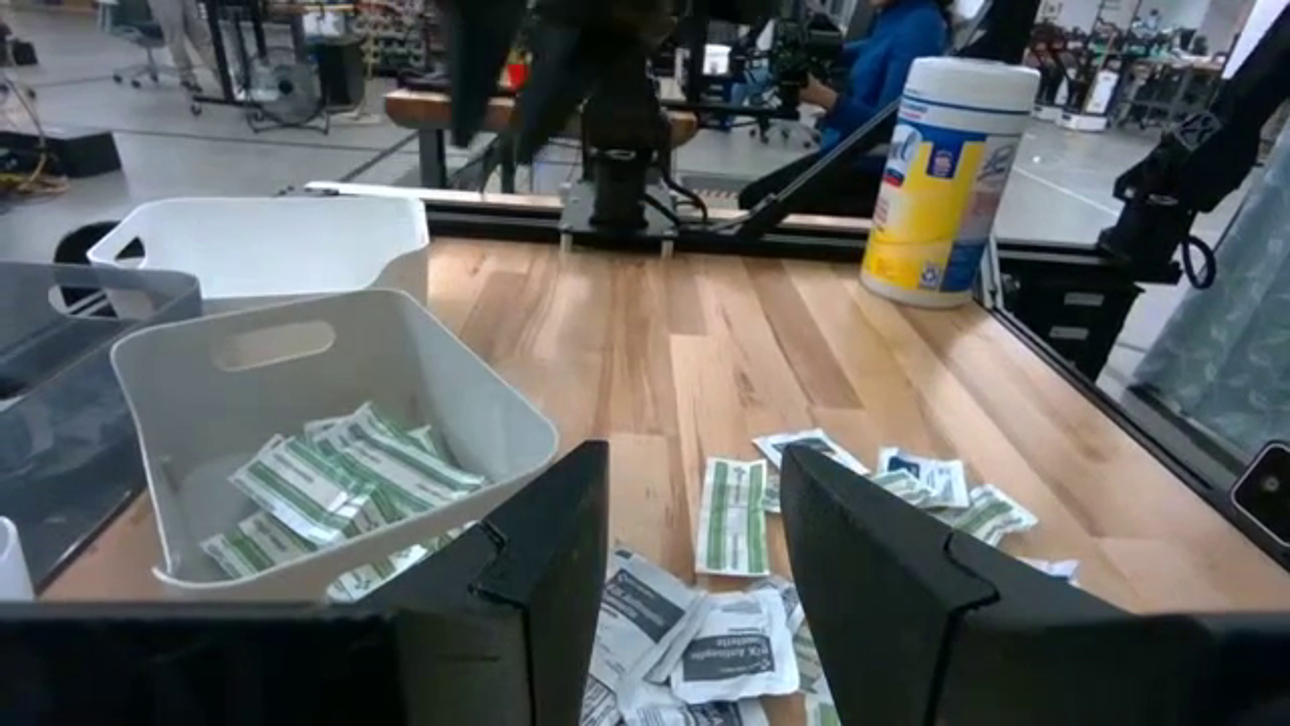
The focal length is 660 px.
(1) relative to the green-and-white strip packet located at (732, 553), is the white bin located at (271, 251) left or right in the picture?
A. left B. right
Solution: A.
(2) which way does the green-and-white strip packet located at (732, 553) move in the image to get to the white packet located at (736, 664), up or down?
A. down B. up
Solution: A.
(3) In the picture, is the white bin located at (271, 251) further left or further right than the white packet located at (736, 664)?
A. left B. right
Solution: A.
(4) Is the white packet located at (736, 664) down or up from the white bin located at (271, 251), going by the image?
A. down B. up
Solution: A.
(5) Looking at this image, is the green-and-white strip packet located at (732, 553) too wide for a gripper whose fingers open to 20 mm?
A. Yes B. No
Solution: A.
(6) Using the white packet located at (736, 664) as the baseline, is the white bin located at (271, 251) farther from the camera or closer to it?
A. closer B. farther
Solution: B.
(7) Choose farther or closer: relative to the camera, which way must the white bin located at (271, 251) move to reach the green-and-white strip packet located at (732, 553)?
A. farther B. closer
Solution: B.
